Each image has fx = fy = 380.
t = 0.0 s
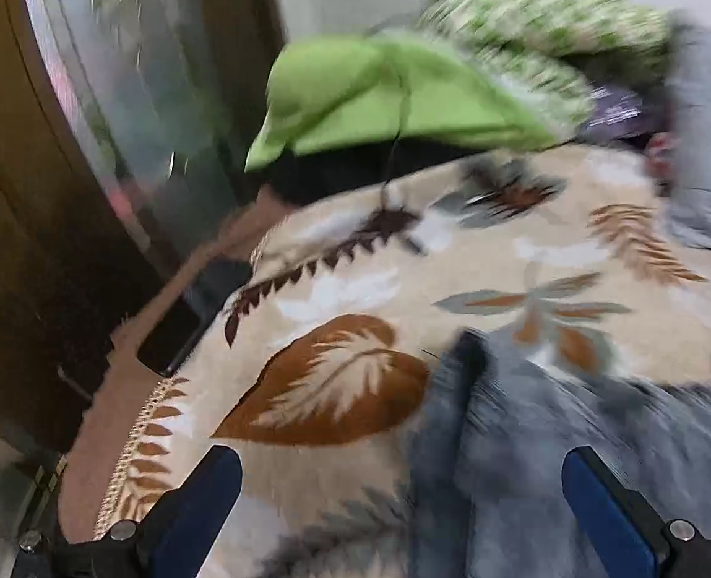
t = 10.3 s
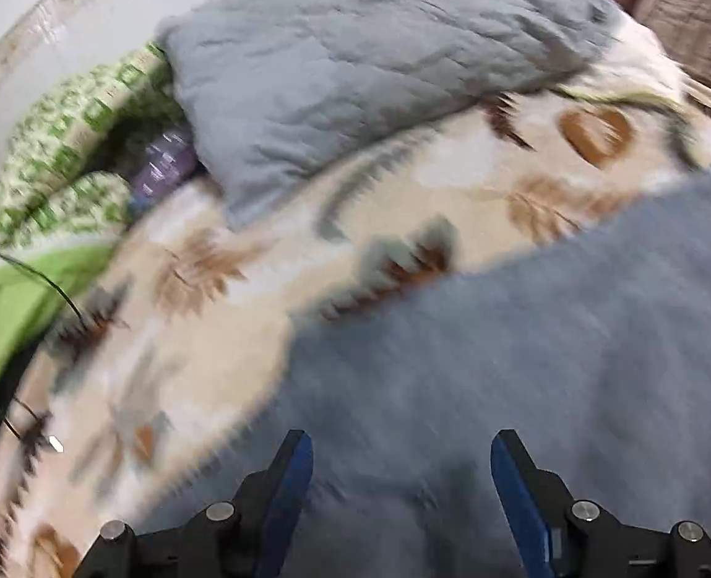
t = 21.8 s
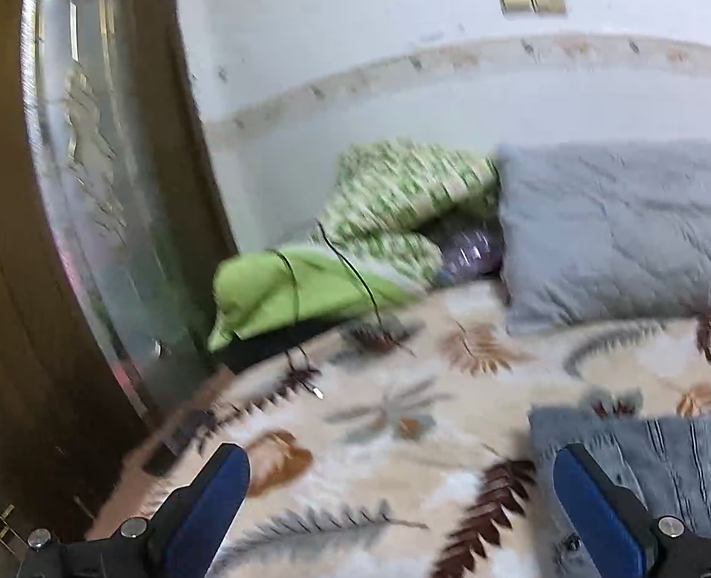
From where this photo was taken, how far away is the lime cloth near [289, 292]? Looks like 66.5 centimetres.
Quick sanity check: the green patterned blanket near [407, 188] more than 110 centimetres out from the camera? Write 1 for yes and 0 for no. 0
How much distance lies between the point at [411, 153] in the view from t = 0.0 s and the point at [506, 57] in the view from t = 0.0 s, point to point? Somewhere around 19.2 centimetres.
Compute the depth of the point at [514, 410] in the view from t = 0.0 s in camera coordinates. Close to 15.5 centimetres.
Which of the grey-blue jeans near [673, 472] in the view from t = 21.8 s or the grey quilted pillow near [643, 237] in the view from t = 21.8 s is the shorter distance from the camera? That's the grey-blue jeans.
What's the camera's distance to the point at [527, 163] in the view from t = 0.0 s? The depth is 44.2 centimetres.
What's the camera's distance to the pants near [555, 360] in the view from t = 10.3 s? Roughly 16.7 centimetres from the viewpoint.
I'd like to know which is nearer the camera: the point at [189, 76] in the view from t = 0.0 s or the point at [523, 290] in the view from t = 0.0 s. The point at [523, 290] in the view from t = 0.0 s is closer to the camera.
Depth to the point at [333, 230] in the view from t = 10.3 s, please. 35.6 centimetres or so.
